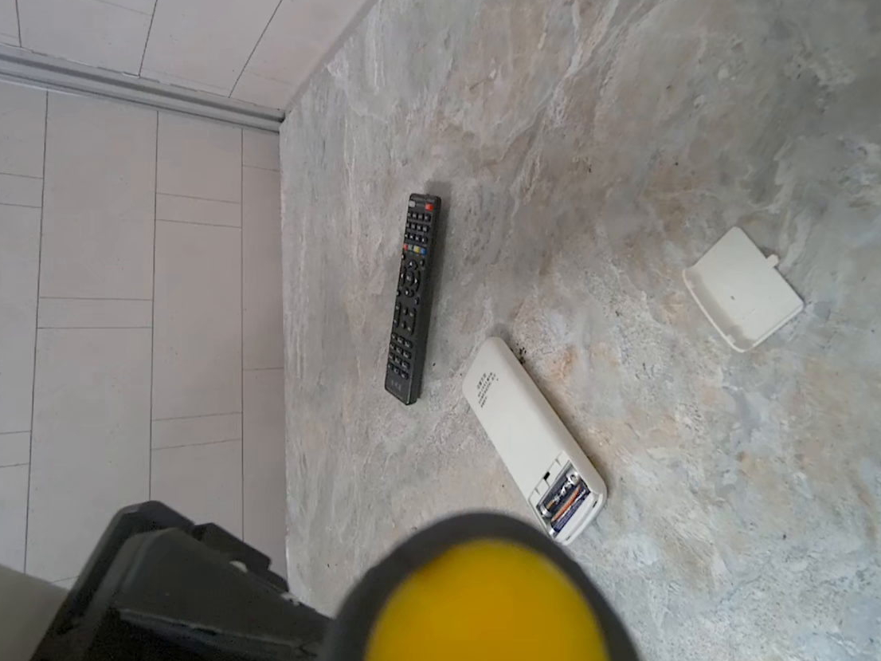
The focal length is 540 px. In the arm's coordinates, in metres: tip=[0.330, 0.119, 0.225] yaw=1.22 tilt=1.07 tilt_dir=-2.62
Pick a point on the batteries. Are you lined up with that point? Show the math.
Batteries: at (568, 501)
Where the gripper would land if lowered straight down: (878, 463)
Gap right in the picture ~ -0.157 m
Gap up in the picture ~ -0.039 m
Picture right, in the arm's axes = (cos(yaw), sin(yaw)) = (cos(1.22), sin(1.22)) = (0.344, 0.939)
Picture up, in the arm's axes = (-sin(yaw), cos(yaw)) = (-0.939, 0.344)
Move = gap right * picture right + gap up * picture up = -0.157 * (0.344, 0.939) + (-0.039) * (-0.939, 0.344) = (-0.017, -0.161) m
New position = tip + move = (0.330, 0.119) + (-0.017, -0.161) = (0.313, -0.042) m
Distance to move = sqrt((-0.017)**2 + (-0.161)**2) = 0.162 m
Lined up (within 0.02 m)? 0.162 >= 0.02, so no
